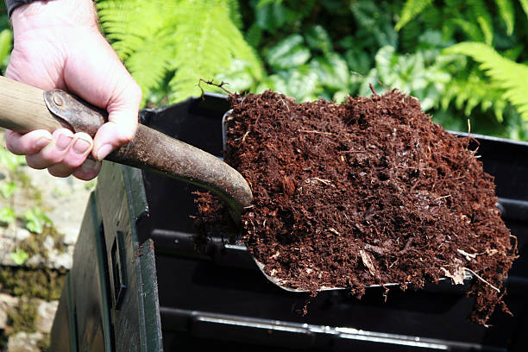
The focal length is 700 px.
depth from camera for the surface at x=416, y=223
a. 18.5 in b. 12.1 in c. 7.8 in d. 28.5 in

d.

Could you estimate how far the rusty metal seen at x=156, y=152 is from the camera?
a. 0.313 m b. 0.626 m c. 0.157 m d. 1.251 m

b.

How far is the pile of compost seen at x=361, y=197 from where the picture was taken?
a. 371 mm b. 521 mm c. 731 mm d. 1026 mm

c.

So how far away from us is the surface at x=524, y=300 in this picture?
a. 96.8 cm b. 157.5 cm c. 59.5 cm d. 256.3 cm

a.

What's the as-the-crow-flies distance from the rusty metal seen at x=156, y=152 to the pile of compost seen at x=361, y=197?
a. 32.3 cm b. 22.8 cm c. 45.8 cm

b.

